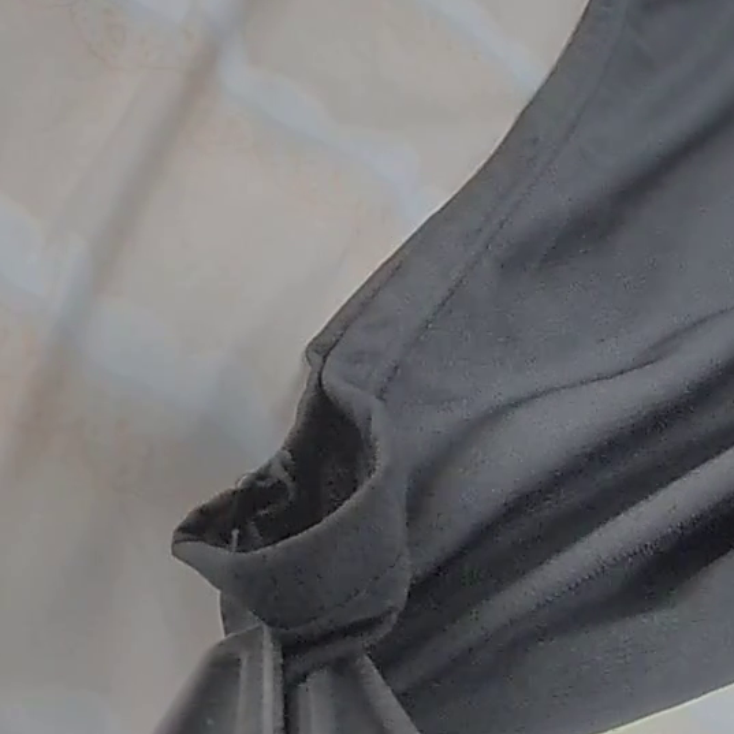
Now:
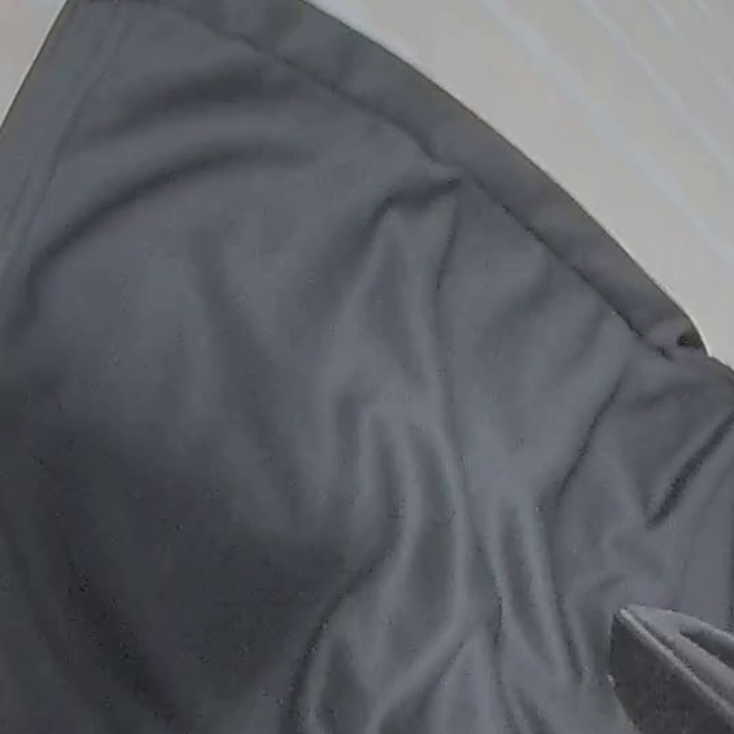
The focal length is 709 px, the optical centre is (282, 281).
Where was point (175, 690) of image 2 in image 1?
[727, 398]
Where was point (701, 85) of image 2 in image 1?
out of view
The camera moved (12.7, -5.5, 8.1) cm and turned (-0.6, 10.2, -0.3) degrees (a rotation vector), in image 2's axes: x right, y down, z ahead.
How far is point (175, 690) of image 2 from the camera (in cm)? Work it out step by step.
In image 1: (727, 398)
Lens distortion: too large to triangulate
Estimated depth ≈ 14.3 cm
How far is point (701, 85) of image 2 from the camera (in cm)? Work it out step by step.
In image 1: out of view, so can't triangulate
Estimated depth ≈ 41.3 cm
